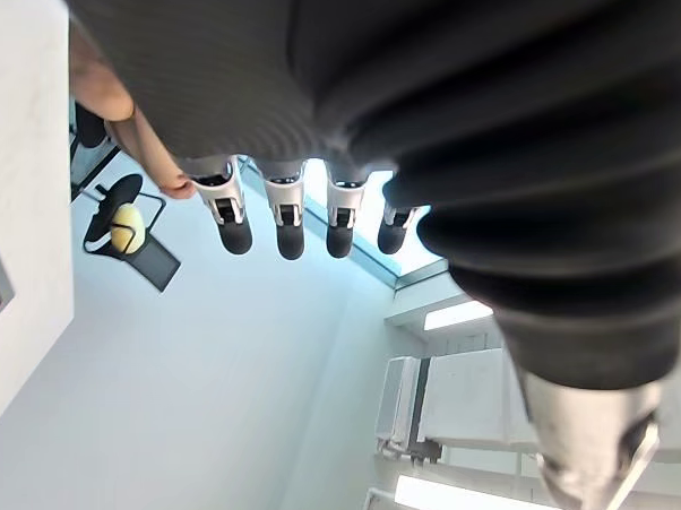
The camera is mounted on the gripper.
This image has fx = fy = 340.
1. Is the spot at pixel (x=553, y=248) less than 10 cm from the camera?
yep
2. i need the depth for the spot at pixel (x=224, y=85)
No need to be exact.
~7 cm
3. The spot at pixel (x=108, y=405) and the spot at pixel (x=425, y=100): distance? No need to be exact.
~238 cm
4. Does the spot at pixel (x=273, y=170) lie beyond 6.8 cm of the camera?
yep
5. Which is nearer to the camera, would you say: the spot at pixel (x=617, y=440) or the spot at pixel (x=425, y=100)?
the spot at pixel (x=425, y=100)
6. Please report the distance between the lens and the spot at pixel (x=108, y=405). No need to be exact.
~190 cm
